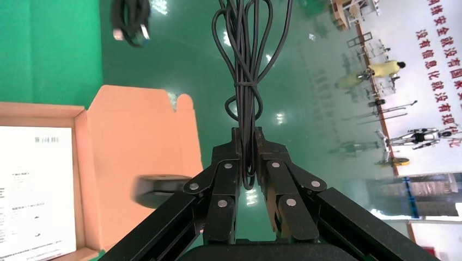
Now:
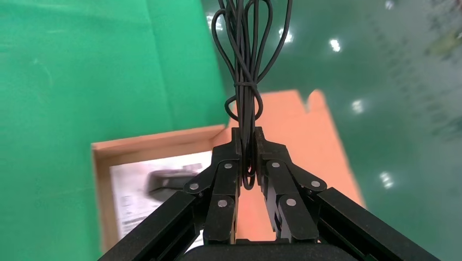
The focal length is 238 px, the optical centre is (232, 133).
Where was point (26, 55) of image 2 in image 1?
out of view
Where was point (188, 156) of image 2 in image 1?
[45, 129]
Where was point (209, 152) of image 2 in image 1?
[70, 129]
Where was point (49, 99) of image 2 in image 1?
out of view
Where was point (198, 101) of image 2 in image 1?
[70, 81]
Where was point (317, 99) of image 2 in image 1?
[187, 102]
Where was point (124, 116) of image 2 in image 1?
out of view
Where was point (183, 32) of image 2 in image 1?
[69, 13]
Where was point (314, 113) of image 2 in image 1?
[180, 113]
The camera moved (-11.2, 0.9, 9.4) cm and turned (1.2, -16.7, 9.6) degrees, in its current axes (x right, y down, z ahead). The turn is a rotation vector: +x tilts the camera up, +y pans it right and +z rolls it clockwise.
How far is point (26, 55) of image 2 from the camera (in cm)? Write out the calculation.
Match in image 1: out of view, so can't triangulate
Depth by eye ≈ 29.9 cm
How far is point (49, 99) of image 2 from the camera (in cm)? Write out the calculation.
Match in image 1: out of view, so can't triangulate
Depth by eye ≈ 29.5 cm
